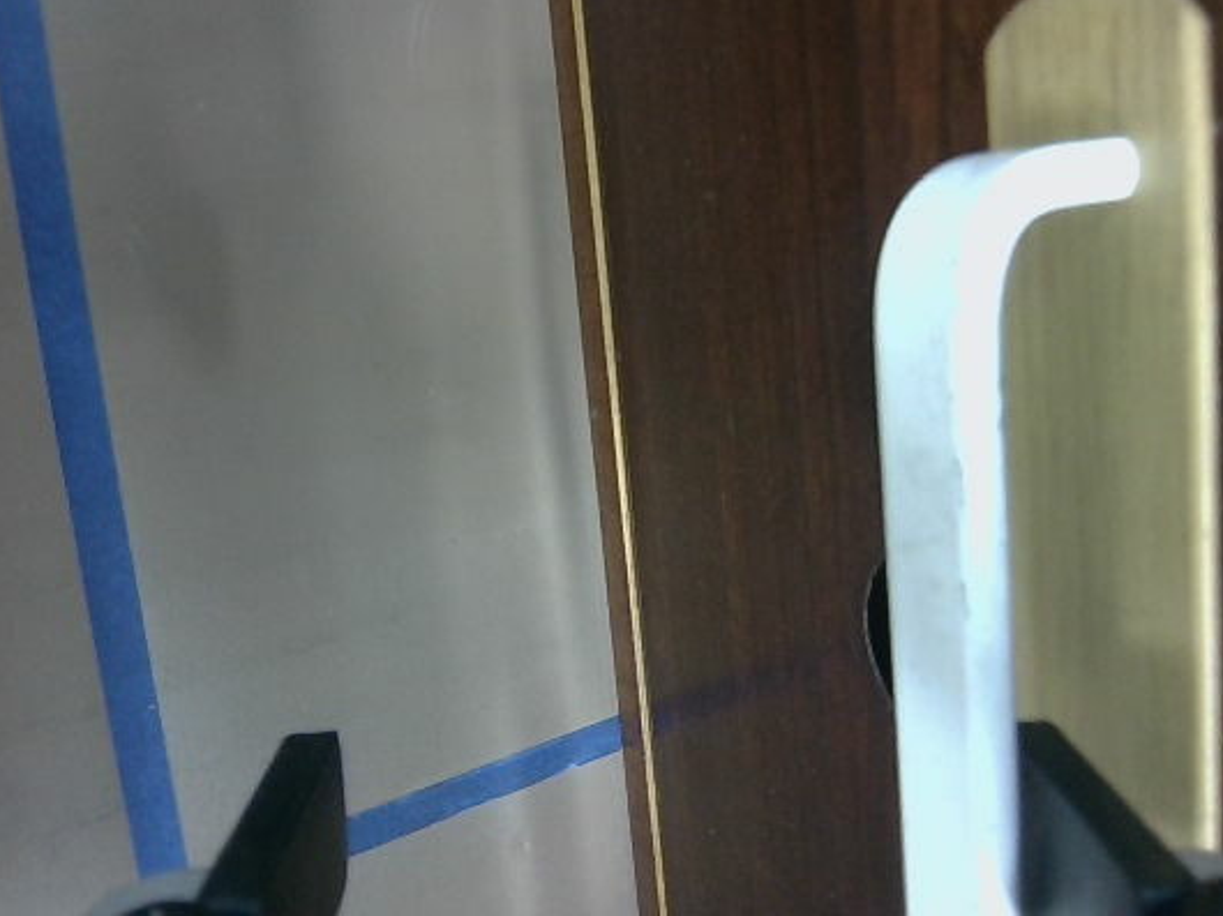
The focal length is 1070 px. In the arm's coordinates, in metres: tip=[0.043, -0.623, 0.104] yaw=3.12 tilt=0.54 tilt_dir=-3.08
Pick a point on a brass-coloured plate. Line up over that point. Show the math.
Brass-coloured plate: pixel (1104, 51)
Where the gripper would land: (396, 584)
Error right in the image ≈ 0.033 m
Error up in the image ≈ 0.097 m
Image right, in the arm's axes = (cos(yaw), sin(yaw)) = (cos(3.12), sin(3.12)) = (-1.000, 0.022)
Image up, in the arm's axes = (-sin(yaw), cos(yaw)) = (-0.022, -1.000)
Move = error right × image right + error up × image up = 0.033 × (-1.000, 0.022) + 0.097 × (-0.022, -1.000) = (-0.035, -0.096) m
Goal = tip + move = (0.043, -0.623) + (-0.035, -0.096) = (0.008, -0.719) m
Distance to move = √((-0.035)² + (-0.096)²) = 0.102 m
Lined up before moving (within 0.02 m)? 0.102 ≥ 0.02, so no
